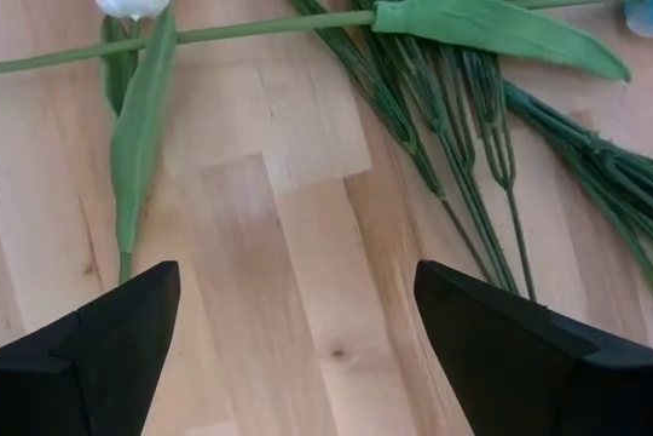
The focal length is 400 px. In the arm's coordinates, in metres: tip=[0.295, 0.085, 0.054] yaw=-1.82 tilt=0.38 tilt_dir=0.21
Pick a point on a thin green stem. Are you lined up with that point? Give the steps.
Thin green stem: at (359, 17)
Spot straight below the gripper: (327, 258)
Gap right in the picture ~ 0.013 m
Gap up in the picture ~ 0.092 m
Picture right, in the arm's axes = (cos(yaw), sin(yaw)) = (cos(-1.82), sin(-1.82)) = (-0.247, -0.969)
Picture up, in the arm's axes = (-sin(yaw), cos(yaw)) = (0.969, -0.247)
Move = gap right * picture right + gap up * picture up = 0.013 * (-0.247, -0.969) + 0.092 * (0.969, -0.247) = (0.086, -0.035) m
New position = tip + move = (0.295, 0.085) + (0.086, -0.035) = (0.381, 0.050) m
Distance to move = sqrt(0.086**2 + (-0.035)**2) = 0.093 m
Lined up (within 0.02 m)? 0.093 >= 0.02, so no
